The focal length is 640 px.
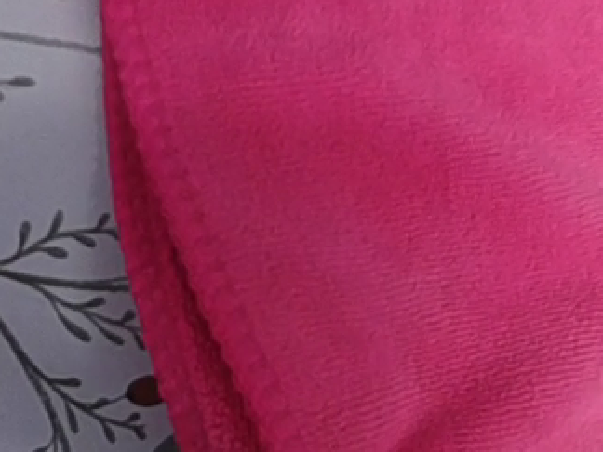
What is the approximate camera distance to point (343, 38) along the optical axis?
107 millimetres

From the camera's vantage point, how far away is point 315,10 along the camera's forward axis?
0.11 metres

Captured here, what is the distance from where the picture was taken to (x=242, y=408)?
102 millimetres

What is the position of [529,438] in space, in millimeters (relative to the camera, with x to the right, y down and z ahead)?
(44, 40, 111)

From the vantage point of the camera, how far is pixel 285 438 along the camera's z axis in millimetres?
101

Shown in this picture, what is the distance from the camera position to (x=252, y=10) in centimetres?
10.4

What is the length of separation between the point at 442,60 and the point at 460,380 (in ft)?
0.19

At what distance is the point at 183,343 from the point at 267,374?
15mm

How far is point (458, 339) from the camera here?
0.11m

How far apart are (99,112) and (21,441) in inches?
2.29

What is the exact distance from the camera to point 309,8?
0.346ft

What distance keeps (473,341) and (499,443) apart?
0.80 inches

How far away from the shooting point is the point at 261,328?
0.10 meters

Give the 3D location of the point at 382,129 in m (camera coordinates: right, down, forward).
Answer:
(0.014, -0.017, 0.108)

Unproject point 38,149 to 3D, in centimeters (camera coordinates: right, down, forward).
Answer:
(-4.4, -1.3, 9.9)

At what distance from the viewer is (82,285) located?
10.1 centimetres

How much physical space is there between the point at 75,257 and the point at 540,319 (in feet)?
0.28

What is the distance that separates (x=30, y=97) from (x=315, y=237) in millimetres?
54
